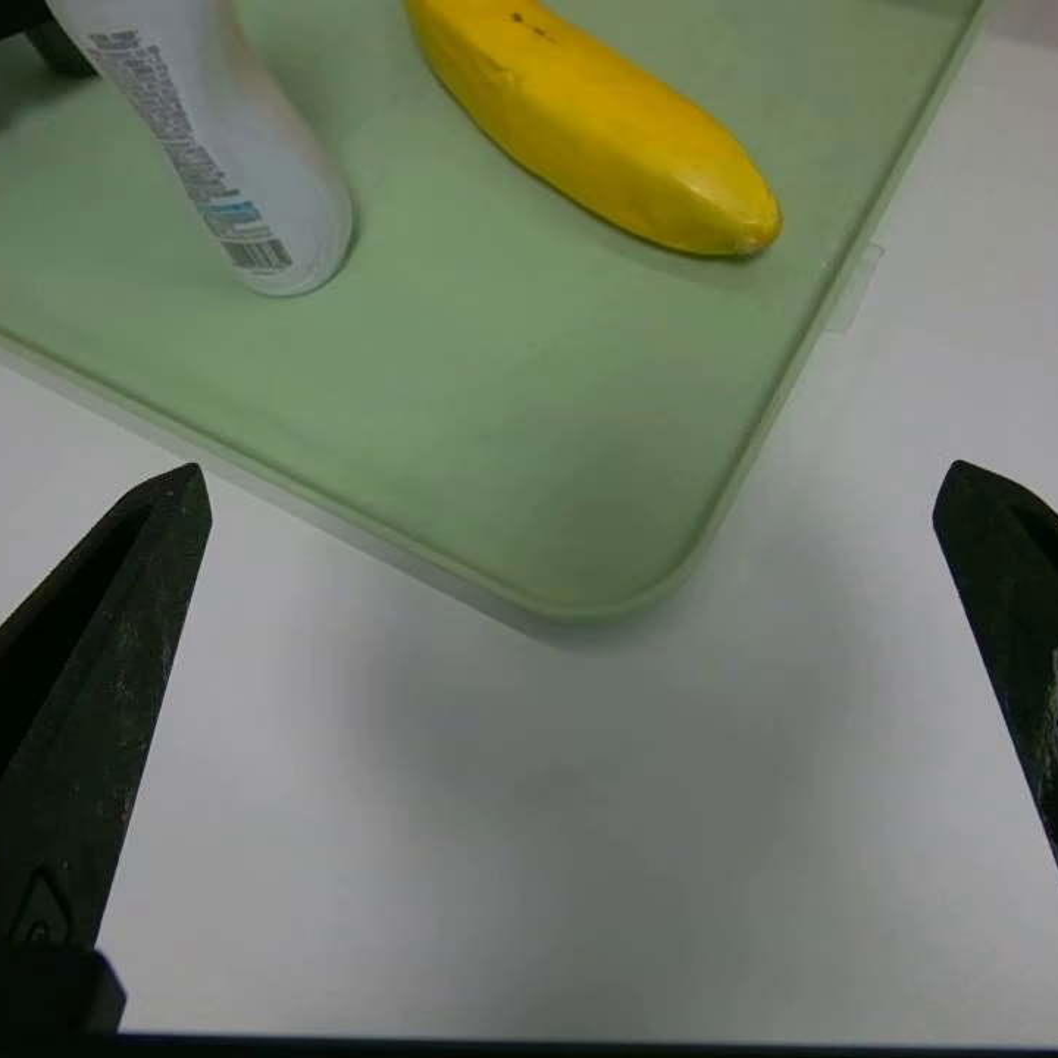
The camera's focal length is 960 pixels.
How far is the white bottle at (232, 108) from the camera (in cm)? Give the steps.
Real size ≈ 3.5 cm
Edges: (165, 156), (274, 79)
Size in the image = √((274 - 165)² + (156 - 79)²) = 133 px
Distance from the camera = focal length × real size / size in the image = 960 × 3.5 / 133 = 25.3 cm
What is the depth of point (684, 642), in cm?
23.5
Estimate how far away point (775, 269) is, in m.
0.265
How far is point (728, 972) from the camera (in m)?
0.206
